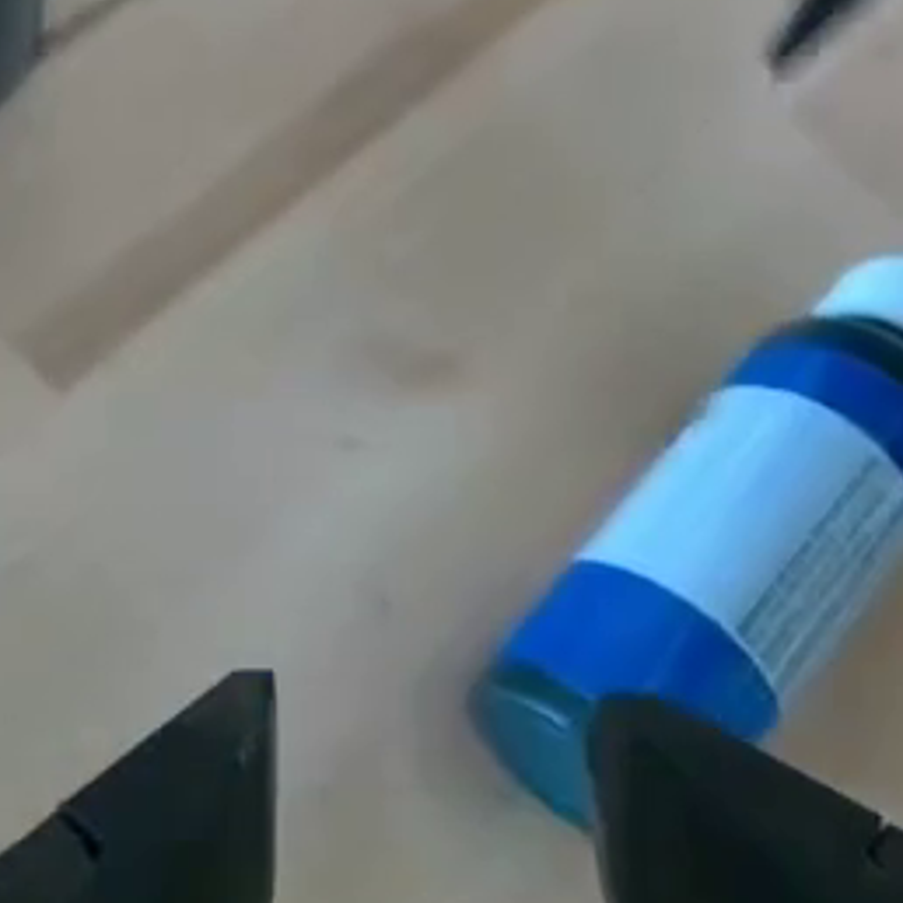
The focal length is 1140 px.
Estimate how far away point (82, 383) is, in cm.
16.7
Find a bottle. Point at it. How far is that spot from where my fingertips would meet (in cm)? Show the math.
Where the fingertips would meet: pixel (443, 727), depth ≈ 11.0 cm
Bottle: pixel (715, 589), depth ≈ 14.2 cm
Forward = object depth − fingertip depth = 14.2 − 11.0 = 3.2 cm
Right of the fingertips ≈ 3.7 cm
Down from the fingertips ≈ -1.2 cm
Straight-line distance = √(forward² + right² + down²) = √(3.2² + 3.7² + (-1.2)²) = 5.0 cm
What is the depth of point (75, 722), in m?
0.154
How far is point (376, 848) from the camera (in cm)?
15.8
